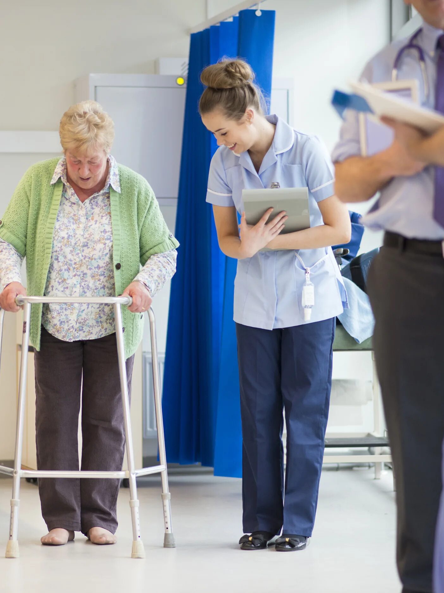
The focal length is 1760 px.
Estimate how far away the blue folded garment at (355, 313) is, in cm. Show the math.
Opposite edges: (343, 276), (360, 343)
Physical span ≈ 29.1 cm
Span in the image = √((360 − 343)² + (343 − 276)²) = 69 px
Distance from the camera = focal length × physical span ÷ span in the image = 1760 × 29.1 ÷ 69 = 742.3 cm
